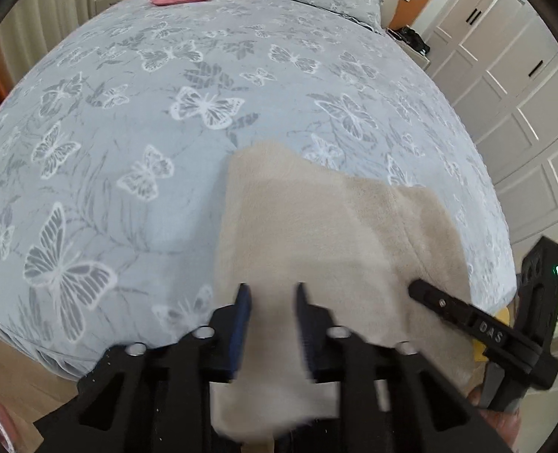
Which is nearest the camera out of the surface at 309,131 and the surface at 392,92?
surface at 309,131
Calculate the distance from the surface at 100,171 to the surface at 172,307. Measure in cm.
19.6
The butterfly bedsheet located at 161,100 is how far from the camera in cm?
28.7
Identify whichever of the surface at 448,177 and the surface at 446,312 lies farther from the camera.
surface at 448,177
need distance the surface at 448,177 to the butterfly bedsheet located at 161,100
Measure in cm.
62.7
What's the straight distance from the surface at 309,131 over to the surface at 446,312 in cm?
30.9
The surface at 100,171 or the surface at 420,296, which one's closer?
surface at 420,296
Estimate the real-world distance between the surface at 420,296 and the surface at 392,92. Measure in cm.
61.9
